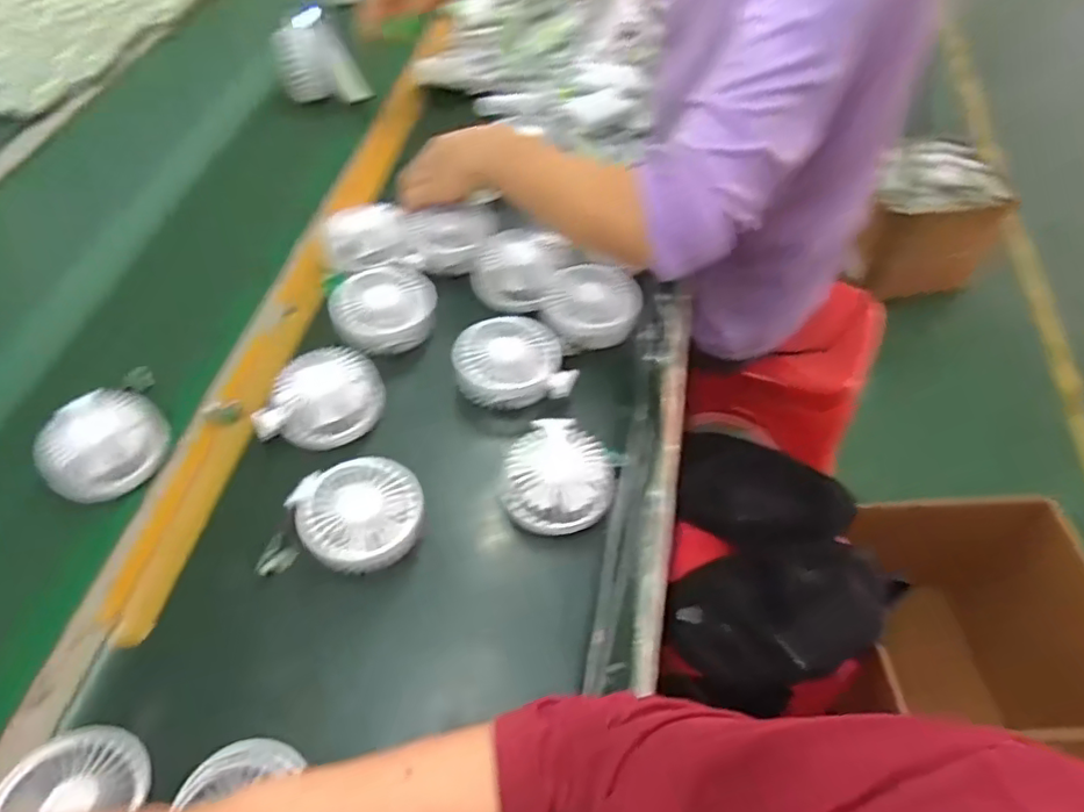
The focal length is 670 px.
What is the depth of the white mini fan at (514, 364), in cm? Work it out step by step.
Edge pixels: (454, 371), (577, 372)
Actual span ≈ 11.6 cm
Span in the image = sqrt((577 - 454)^2 + (372 - 371)^2) = 123 px
Distance from the camera = focal length * actual span / span in the image = 670 * 11.6 / 123 = 63.2 cm
